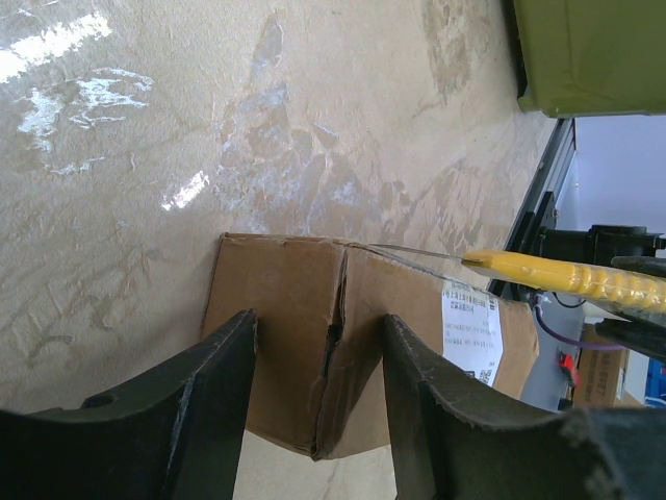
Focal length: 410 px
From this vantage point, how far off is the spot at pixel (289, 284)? about 142 mm
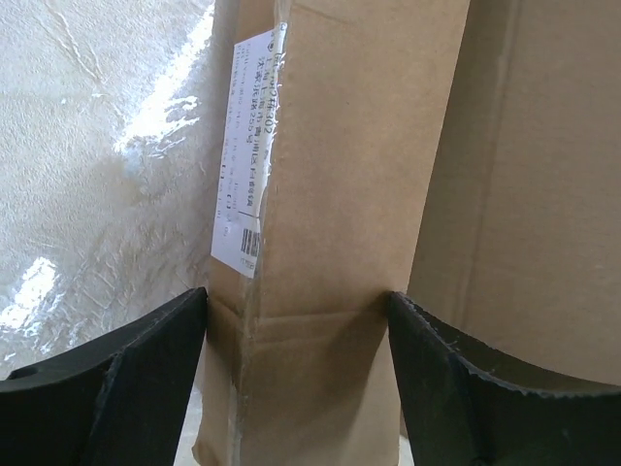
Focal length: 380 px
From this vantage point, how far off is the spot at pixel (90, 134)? about 151 mm
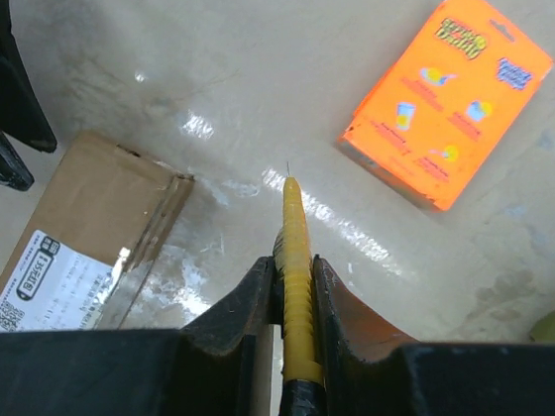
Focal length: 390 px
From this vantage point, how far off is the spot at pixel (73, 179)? about 262 mm
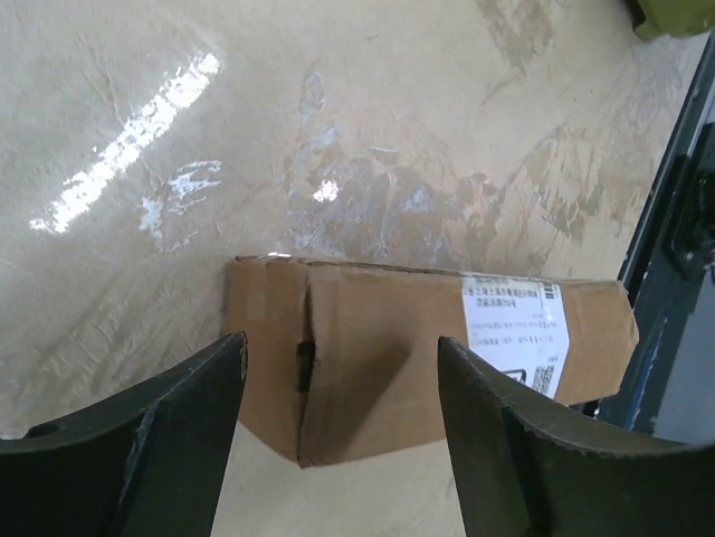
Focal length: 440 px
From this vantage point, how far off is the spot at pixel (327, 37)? about 230 mm
